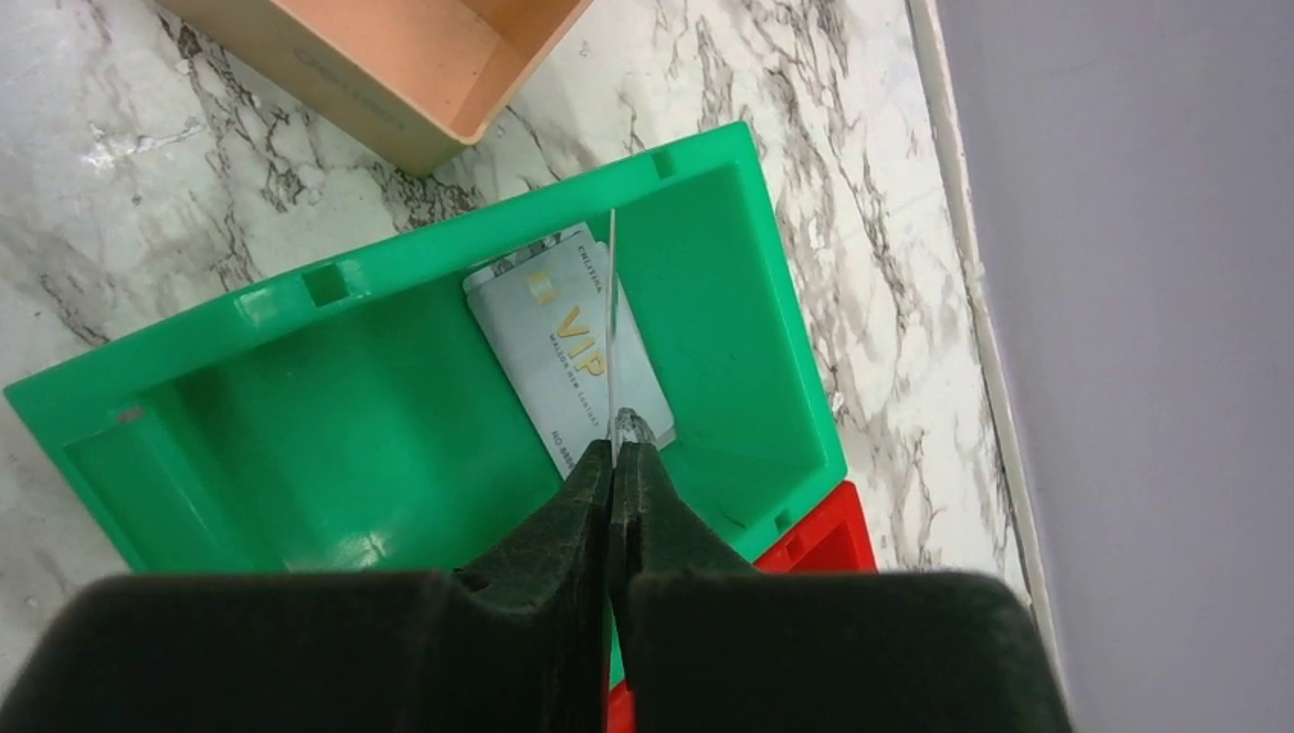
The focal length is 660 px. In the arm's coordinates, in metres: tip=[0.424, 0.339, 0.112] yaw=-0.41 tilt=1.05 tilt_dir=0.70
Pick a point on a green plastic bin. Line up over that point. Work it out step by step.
Green plastic bin: at (293, 431)
Going straight down, the gripper lands at: (464, 429)
Offset right in the picture ~ -0.051 m
Offset up in the picture ~ 0.002 m
Picture right, in the arm's axes = (cos(yaw), sin(yaw)) = (cos(-0.41), sin(-0.41)) = (0.917, -0.399)
Picture up, in the arm's axes = (-sin(yaw), cos(yaw)) = (0.399, 0.917)
Move = offset right * picture right + offset up * picture up = -0.051 * (0.917, -0.399) + 0.002 * (0.399, 0.917) = (-0.046, 0.022) m
Goal = tip + move = (0.424, 0.339) + (-0.046, 0.022) = (0.378, 0.361) m
Distance to move = sqrt((-0.046)**2 + 0.022**2) = 0.051 m
Lined up already (within 0.02 m)? 0.051 >= 0.02, so no
